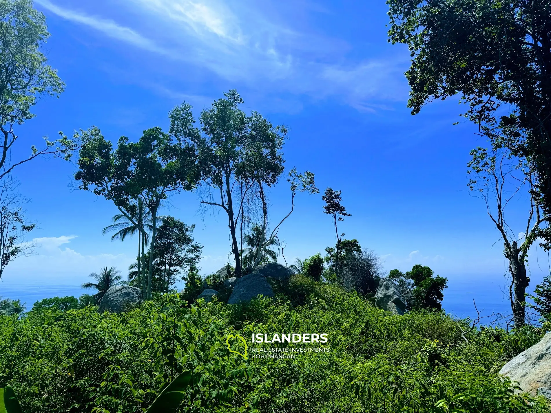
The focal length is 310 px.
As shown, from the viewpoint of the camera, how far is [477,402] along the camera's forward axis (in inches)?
98.1

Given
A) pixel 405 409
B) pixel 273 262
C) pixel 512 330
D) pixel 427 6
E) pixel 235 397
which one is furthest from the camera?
pixel 273 262

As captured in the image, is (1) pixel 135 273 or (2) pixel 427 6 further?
(1) pixel 135 273

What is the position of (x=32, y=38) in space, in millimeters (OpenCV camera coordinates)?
(-10479, -7257, 13578)

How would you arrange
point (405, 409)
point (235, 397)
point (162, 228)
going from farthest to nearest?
point (162, 228), point (235, 397), point (405, 409)

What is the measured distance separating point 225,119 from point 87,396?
1498cm

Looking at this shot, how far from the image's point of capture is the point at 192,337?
283 cm

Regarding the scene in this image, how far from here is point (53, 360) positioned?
3.83 m

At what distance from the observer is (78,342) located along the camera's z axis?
3.89m

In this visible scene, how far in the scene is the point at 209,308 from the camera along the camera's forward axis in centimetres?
715

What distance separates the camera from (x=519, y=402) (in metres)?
2.51

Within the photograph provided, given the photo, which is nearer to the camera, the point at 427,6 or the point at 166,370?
the point at 166,370

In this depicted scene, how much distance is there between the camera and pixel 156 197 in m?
16.9

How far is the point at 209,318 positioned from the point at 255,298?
21.9 ft

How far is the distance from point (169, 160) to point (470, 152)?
14.3m

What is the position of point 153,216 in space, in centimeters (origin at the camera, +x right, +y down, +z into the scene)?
(-650, 56, 1681)

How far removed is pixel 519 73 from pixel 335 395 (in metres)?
8.96

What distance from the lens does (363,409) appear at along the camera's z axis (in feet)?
9.34

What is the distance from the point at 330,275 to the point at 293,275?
4532 mm

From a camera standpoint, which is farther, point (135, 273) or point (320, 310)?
point (135, 273)

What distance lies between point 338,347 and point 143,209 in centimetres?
1603

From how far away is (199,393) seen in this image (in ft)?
8.79

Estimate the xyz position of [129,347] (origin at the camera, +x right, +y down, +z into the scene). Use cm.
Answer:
(-168, 163, 363)
